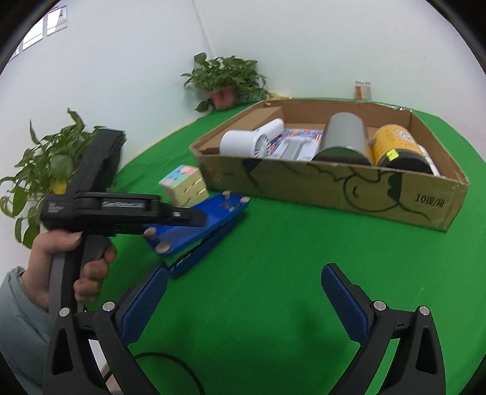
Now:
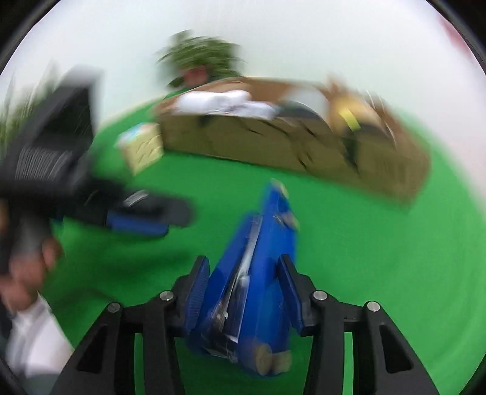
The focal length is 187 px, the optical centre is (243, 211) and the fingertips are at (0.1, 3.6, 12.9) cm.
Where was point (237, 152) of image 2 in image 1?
[283, 193]
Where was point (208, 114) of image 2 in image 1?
[254, 157]
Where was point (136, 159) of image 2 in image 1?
[184, 204]
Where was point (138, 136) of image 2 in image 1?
[181, 182]
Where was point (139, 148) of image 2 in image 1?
[185, 193]
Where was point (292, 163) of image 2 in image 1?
[336, 201]
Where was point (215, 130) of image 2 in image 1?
[262, 172]
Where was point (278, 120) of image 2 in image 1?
[324, 163]
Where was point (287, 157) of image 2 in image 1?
[332, 195]
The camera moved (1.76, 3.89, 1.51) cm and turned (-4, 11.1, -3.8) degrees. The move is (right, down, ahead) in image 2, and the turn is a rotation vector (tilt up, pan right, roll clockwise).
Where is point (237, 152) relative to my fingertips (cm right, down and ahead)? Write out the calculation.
Match in image 1: (283, 193)
Lens distortion: small
With the camera's turn undone = (283, 193) rotated by (4, -11.1, 3.8) degrees = (248, 182)
Disparity in y = 182 - 152 = 30 px
Pixels from centre = 182 - 211 = -29 px
Depth = (focal length × move down - pixels from centre × move ahead) / disparity = (187 × 3.89 - (-29) × 1.51) / 30 = (727.43 - (-43.79)) / 30 = 771.22 / 30 = 25.7 cm
Right of the camera ≈ -0.9 cm
Down from the camera ≈ -8.4 cm
Offset = (right, down, depth) - fingertips = (-0.9, -8.4, 25.7) - (0.1, 3.6, 12.9) = (-1.0, -12.0, 12.8) cm
Would the fingertips close on that exact spot? no
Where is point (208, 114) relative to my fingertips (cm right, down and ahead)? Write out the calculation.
Match in image 1: (254, 157)
Lens distortion: too large to triangulate
Depth ≈ 22.0 cm
Right of the camera ≈ -4.6 cm
Down from the camera ≈ -12.8 cm
Offset = (right, down, depth) - fingertips = (-4.6, -12.8, 22.0) - (0.1, 3.6, 12.9) = (-4.7, -16.4, 9.1) cm
Would the fingertips close on that exact spot? no
